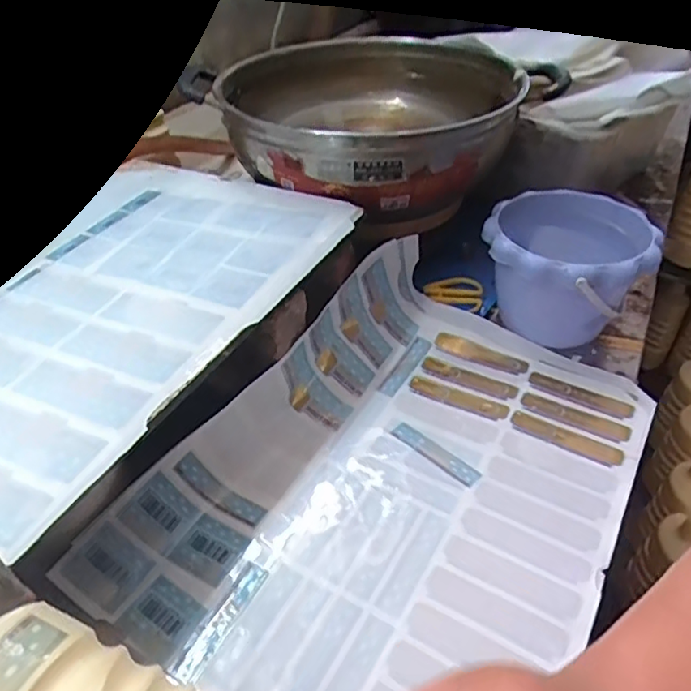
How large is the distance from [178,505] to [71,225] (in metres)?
0.283

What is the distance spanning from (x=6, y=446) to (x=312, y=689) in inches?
9.32

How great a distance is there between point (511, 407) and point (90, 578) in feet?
1.192

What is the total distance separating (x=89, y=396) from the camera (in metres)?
0.380

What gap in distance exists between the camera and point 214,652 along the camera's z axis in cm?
37.9

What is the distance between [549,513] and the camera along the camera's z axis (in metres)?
0.451

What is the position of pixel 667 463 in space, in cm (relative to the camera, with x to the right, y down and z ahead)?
(57.2, 20.9, 105.0)

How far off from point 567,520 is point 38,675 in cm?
35.9

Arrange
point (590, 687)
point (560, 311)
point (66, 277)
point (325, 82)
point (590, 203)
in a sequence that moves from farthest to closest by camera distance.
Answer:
point (325, 82) > point (590, 203) > point (560, 311) > point (66, 277) > point (590, 687)

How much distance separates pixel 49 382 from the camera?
393 millimetres

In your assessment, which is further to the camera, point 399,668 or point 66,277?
point 66,277

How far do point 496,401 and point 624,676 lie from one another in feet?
1.036

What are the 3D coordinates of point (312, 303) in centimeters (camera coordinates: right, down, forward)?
(-2.8, -3.6, 50.4)

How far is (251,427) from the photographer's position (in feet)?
1.588

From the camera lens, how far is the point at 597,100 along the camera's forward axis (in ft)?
2.335

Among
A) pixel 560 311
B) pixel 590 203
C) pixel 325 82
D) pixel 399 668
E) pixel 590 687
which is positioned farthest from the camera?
pixel 325 82

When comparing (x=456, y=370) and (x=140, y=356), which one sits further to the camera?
(x=456, y=370)

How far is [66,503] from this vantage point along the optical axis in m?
0.322

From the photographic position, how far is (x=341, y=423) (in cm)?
52.6

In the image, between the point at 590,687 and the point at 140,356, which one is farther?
the point at 140,356

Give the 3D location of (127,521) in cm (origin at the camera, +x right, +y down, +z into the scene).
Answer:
(-15.8, 12.7, 42.9)

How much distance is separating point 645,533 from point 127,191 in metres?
0.903

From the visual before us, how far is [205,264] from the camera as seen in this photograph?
0.485 meters
